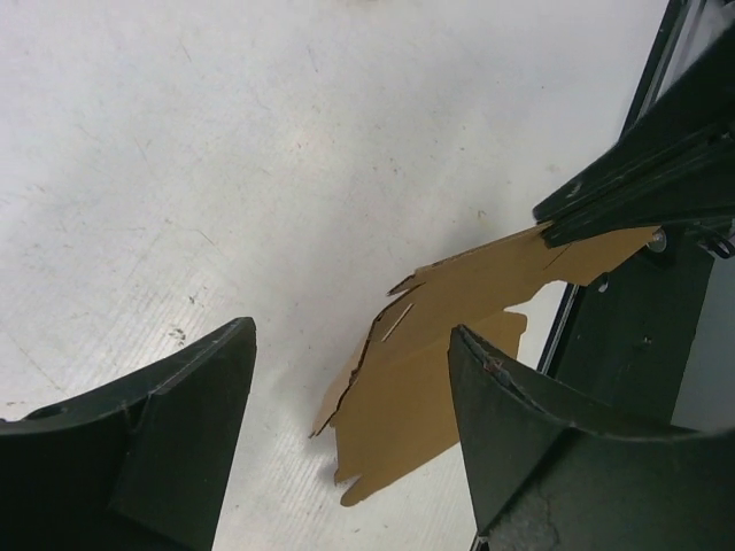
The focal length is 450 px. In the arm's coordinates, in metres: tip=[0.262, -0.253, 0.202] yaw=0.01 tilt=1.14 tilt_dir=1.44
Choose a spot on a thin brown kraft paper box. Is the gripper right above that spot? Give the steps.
Thin brown kraft paper box: at (388, 408)
Spot straight below the gripper: (281, 360)
Gap right in the picture ≈ 0.071 m
Gap up in the picture ≈ -0.032 m
Picture right, in the arm's axes = (cos(yaw), sin(yaw)) = (cos(0.01), sin(0.01)) = (1.000, 0.010)
Picture up, in the arm's axes = (-sin(yaw), cos(yaw)) = (-0.010, 1.000)
Move = gap right × picture right + gap up × picture up = 0.071 × (1.000, 0.010) + (-0.032) × (-0.010, 1.000) = (0.071, -0.031) m
Goal = tip + move = (0.262, -0.253) + (0.071, -0.031) = (0.333, -0.284) m
Length of the move = √(0.071² + (-0.031)²) = 0.077 m
Lined up (within 0.02 m)? 0.077 ≥ 0.02, so no
